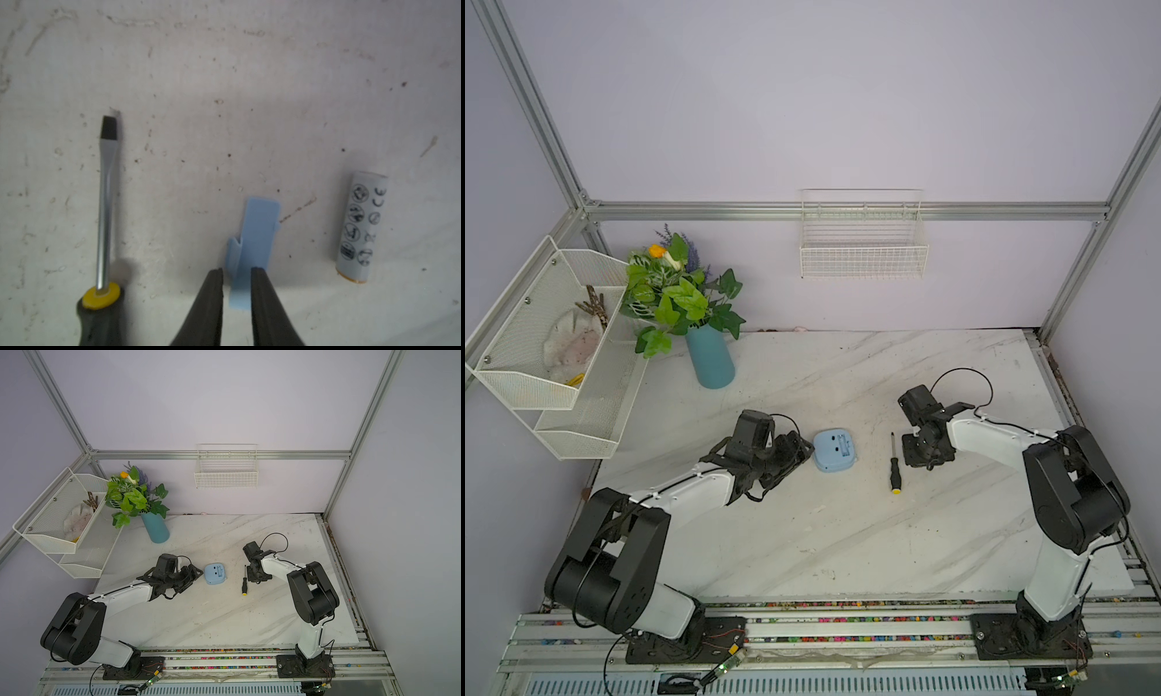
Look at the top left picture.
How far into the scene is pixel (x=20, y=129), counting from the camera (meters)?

0.085

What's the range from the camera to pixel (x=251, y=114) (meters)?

0.088

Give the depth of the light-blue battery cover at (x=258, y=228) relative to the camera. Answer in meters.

0.098

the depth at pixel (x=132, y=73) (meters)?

0.083

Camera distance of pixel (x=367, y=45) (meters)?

0.085

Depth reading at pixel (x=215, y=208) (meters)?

0.095

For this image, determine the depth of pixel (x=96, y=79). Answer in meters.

0.083

